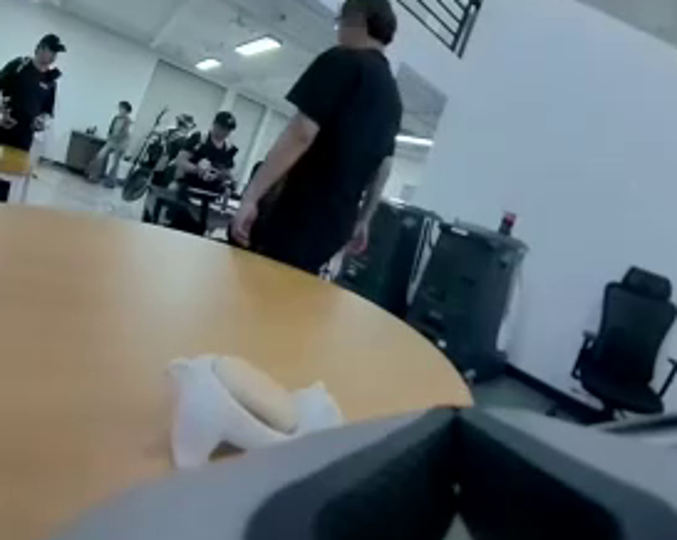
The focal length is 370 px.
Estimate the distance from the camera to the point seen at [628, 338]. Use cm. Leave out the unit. 181.2
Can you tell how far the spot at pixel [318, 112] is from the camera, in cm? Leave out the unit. 114.4
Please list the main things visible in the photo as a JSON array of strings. ["wooden table", "white object with a beige oval part", "gripper", "people in dark clothing", "black office chair", "large dark cases", "bicycle or motorbike", "ceiling lights", "metal railing", "white wall"]
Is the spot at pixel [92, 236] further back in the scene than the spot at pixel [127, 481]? yes
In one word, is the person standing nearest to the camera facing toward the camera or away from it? Away
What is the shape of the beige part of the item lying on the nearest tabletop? The beige part is a rounded, elongated oval.
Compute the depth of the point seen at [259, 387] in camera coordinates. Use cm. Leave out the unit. 33.4
